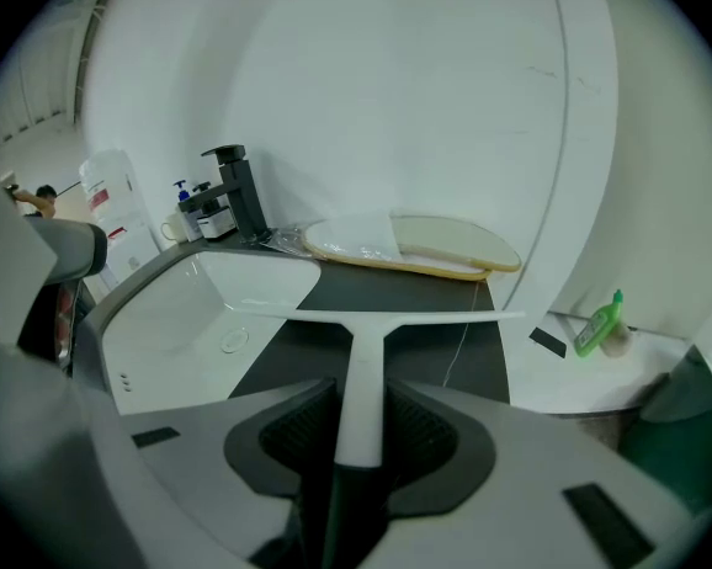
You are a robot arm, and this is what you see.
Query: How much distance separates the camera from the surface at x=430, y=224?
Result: Depth: 23.2 cm.
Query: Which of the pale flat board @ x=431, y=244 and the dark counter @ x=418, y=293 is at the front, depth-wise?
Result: Closer: the dark counter
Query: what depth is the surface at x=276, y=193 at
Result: I'd say 33.2 cm.
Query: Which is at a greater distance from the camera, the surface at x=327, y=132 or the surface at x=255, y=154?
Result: It's the surface at x=255, y=154.
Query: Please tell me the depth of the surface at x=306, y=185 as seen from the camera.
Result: That's 30.3 cm.
